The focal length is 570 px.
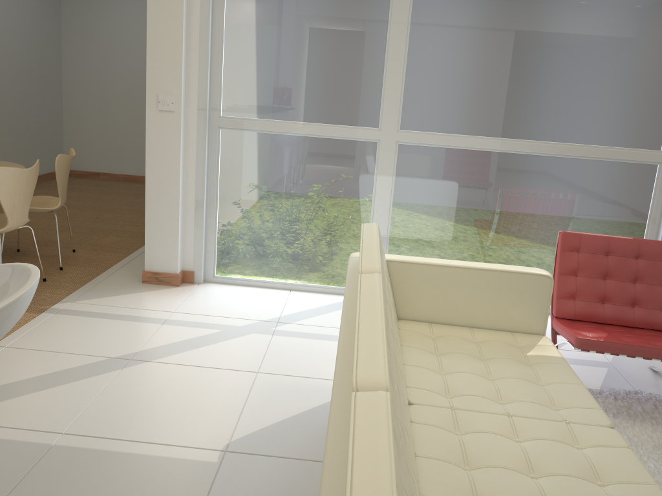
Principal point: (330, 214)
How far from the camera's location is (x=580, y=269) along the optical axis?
3.30 meters

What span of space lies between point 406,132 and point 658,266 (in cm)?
180

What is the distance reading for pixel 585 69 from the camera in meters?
3.94

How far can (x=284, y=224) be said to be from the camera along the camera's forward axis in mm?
4297

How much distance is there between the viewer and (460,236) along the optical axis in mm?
4230

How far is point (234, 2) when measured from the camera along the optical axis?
13.1ft

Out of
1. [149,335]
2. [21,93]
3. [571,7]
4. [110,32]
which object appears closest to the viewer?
[149,335]

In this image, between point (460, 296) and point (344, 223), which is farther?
point (344, 223)

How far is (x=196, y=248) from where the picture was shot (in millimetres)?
4314

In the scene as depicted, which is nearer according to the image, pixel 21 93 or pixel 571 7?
pixel 571 7

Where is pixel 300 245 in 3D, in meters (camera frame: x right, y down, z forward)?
(-0.23, 0.24, 4.32)

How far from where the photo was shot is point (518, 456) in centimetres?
177

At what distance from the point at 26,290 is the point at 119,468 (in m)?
1.26

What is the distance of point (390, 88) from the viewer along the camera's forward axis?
159 inches

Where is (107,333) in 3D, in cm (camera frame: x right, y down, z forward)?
(-133, 71, 341)

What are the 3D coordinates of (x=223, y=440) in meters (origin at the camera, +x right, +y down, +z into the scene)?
(-0.46, 0.98, 2.46)

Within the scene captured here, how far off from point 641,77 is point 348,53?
2021mm

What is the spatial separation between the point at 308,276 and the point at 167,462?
2.19 metres

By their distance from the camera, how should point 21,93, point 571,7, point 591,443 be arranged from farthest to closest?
point 21,93 → point 571,7 → point 591,443

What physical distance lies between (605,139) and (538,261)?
98 cm

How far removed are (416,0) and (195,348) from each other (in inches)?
106

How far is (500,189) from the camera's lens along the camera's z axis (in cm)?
414
